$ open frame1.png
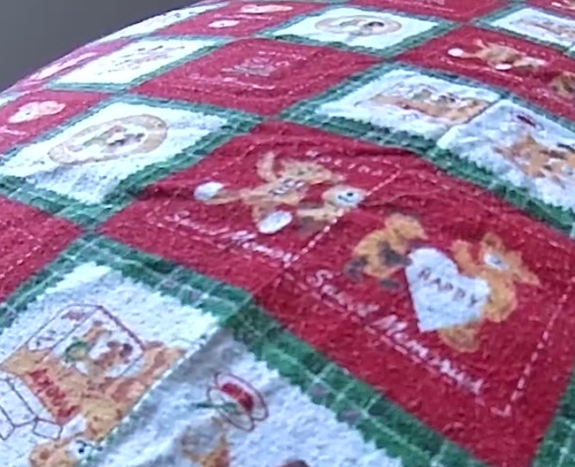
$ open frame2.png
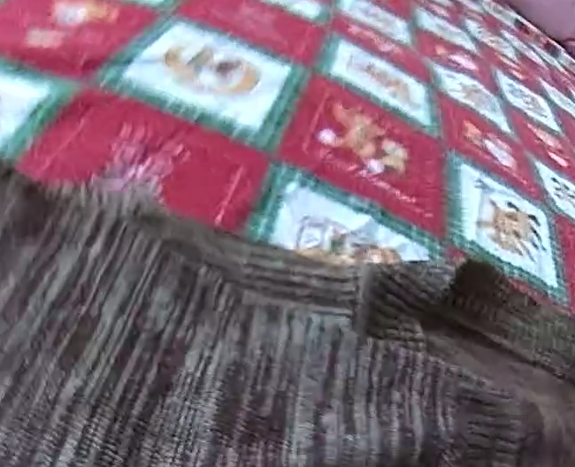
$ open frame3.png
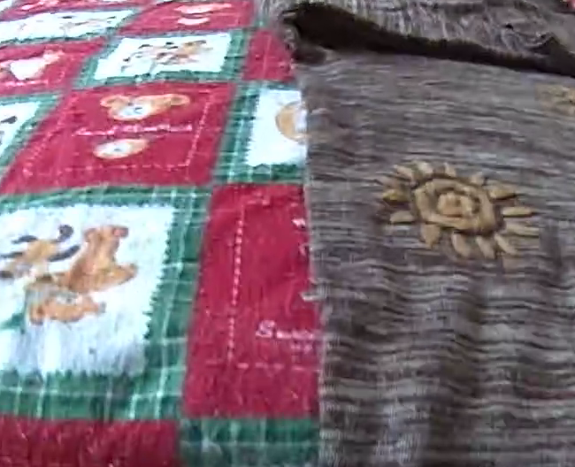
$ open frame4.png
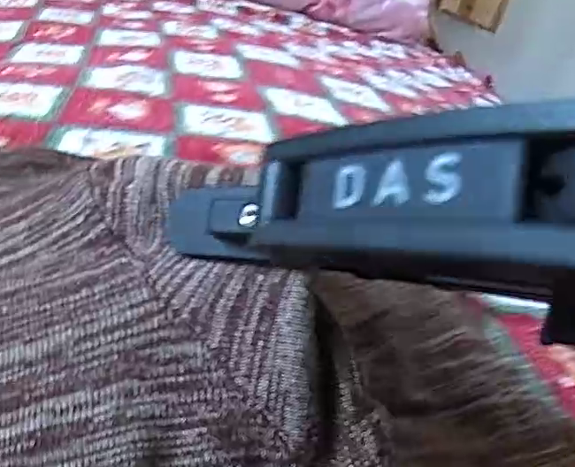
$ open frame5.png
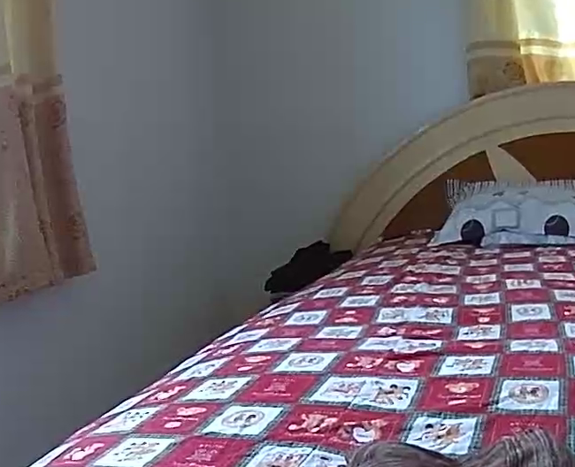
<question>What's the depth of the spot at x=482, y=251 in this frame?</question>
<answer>It's about 157.6 cm away.</answer>
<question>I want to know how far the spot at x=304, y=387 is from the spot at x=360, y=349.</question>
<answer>I'd say 15.4 cm.</answer>
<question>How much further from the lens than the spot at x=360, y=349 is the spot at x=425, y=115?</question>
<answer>Estimated 118.0 cm.</answer>
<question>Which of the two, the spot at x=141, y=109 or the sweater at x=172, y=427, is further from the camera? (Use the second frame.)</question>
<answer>The spot at x=141, y=109.</answer>
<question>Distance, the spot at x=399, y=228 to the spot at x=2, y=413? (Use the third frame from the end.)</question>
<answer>My estimate is 12.8 cm.</answer>
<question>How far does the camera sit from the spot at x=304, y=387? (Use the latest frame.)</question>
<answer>About 73.3 cm from the camera.</answer>
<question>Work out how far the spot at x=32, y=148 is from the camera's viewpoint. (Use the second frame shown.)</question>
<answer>That's 19.7 cm.</answer>
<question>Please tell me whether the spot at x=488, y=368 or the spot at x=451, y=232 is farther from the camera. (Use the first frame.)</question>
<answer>The spot at x=451, y=232 is further.</answer>
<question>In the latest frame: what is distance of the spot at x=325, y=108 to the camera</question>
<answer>Estimated at 219.2 cm.</answer>
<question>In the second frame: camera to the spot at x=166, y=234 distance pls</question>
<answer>17.9 cm or so.</answer>
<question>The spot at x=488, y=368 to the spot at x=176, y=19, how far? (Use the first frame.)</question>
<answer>Estimated: 39.2 cm.</answer>
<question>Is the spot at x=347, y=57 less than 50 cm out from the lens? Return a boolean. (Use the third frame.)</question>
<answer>true</answer>
